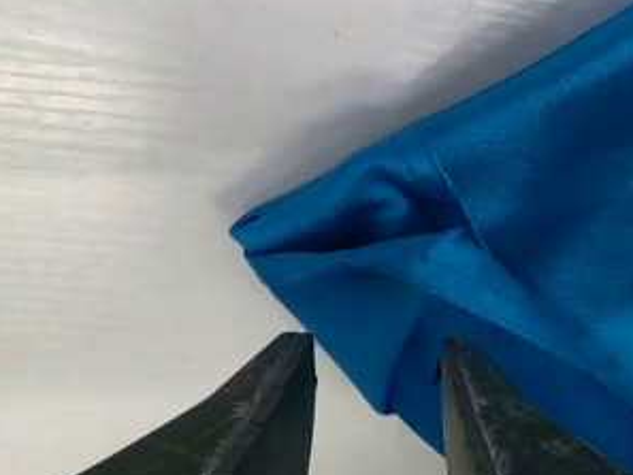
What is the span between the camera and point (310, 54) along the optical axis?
17.3 centimetres

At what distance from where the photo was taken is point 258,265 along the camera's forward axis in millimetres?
191

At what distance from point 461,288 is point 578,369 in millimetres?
42

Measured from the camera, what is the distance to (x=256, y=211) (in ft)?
0.618

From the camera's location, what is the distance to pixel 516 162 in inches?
7.16

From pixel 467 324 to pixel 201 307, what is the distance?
64mm

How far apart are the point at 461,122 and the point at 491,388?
0.080m

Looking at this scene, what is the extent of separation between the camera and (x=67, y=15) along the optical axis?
168mm

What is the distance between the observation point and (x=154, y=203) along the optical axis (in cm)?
18.8

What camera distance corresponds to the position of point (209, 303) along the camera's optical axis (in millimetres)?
201

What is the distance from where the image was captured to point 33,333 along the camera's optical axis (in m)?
0.203

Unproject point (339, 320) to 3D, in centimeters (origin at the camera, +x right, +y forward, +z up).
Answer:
(0.6, 19.9, -2.0)

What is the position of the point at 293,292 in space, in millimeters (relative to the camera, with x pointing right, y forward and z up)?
(-5, 195, -13)

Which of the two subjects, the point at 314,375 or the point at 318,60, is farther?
the point at 318,60

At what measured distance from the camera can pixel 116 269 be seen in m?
0.196

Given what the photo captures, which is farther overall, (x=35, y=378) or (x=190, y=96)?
(x=35, y=378)

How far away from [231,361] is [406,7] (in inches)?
3.77

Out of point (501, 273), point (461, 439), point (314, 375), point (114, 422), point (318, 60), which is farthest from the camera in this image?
point (114, 422)

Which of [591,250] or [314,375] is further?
[591,250]

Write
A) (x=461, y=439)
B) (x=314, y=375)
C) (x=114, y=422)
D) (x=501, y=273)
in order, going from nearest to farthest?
1. (x=461, y=439)
2. (x=314, y=375)
3. (x=501, y=273)
4. (x=114, y=422)

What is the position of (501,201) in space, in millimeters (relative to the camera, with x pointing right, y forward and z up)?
(42, 186, 8)

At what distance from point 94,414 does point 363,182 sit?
9.3 cm
